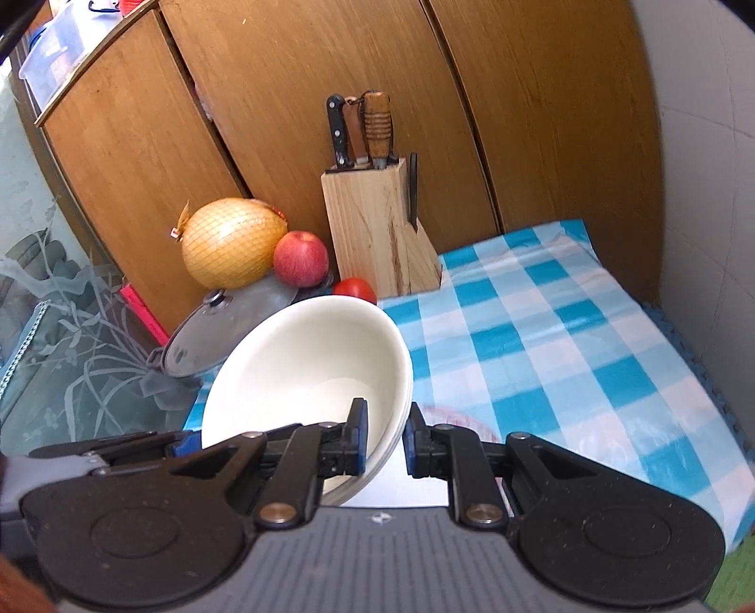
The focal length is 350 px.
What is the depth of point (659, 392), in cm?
25.7
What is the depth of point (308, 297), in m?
0.507
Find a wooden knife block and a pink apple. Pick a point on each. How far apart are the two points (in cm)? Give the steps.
Wooden knife block: pixel (378, 247), depth ≈ 50.5 cm
Pink apple: pixel (300, 258), depth ≈ 47.0 cm
Gap across the image ≈ 11.0 cm
Depth gap = 50.5 - 47.0 = 3.5 cm
Total distance = √(gap across the image² + depth gap²) = √(11.0² + 3.5²) = 11.5 cm
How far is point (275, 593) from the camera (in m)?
0.037
